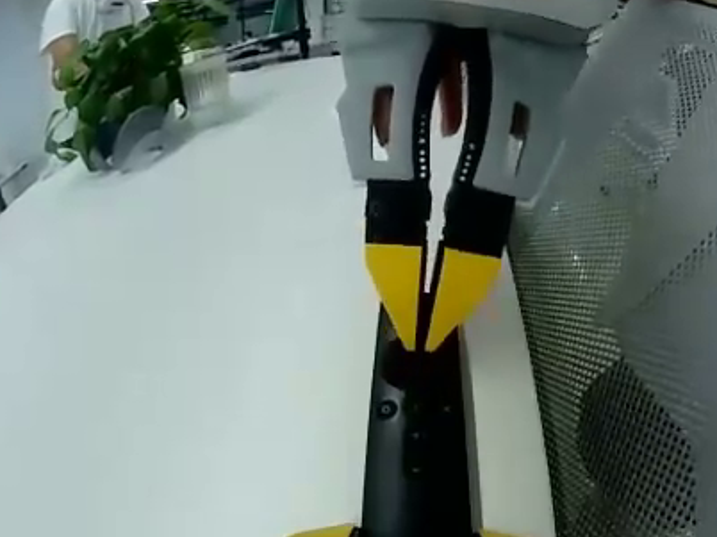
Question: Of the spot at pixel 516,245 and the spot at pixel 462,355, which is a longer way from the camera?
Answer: The spot at pixel 516,245.

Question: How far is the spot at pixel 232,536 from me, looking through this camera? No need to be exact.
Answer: 115 millimetres.

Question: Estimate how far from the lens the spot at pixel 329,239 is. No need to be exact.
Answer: 263 millimetres.

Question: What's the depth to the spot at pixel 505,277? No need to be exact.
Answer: 215 millimetres.

